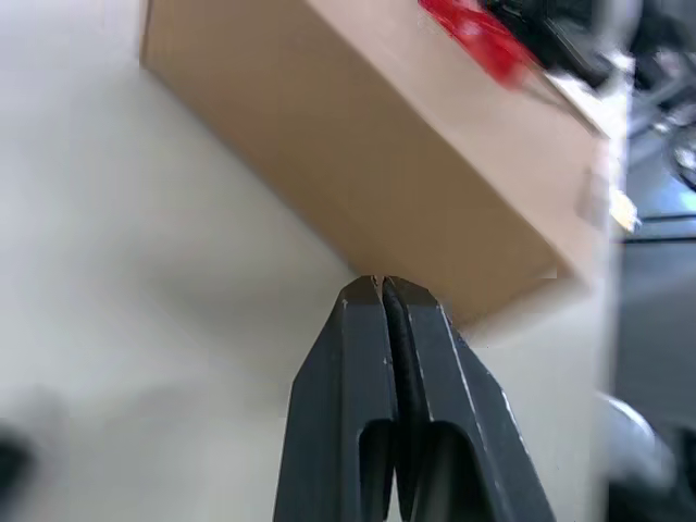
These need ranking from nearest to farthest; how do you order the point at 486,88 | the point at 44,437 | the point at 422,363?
1. the point at 422,363
2. the point at 44,437
3. the point at 486,88

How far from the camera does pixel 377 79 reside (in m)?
0.108

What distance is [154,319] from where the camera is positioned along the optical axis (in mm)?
119

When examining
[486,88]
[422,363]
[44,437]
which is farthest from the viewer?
[486,88]

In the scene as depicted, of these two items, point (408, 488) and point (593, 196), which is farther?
point (593, 196)

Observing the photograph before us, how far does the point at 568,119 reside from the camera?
15.8cm

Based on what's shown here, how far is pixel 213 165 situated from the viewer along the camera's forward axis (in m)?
0.149

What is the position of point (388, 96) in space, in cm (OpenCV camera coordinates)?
(1.1, -4.2, 10.8)

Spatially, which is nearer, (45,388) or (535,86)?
(45,388)

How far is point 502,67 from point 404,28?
0.044 m

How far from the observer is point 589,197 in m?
0.134

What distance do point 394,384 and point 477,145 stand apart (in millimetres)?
76

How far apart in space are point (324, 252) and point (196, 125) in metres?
0.065

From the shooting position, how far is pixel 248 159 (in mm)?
157

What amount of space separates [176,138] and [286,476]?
0.127 metres

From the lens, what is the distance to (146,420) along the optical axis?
10.8 centimetres

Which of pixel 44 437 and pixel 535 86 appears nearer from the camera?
pixel 44 437

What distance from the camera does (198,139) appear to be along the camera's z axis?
15.1 cm

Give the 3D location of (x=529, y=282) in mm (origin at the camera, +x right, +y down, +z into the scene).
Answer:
(50, 5, 117)

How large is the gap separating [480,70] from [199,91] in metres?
0.097

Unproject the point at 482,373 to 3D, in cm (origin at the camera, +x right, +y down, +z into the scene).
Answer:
(2.0, 1.7, 6.4)

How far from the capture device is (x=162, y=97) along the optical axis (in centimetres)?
15.1

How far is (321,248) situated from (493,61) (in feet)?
0.288
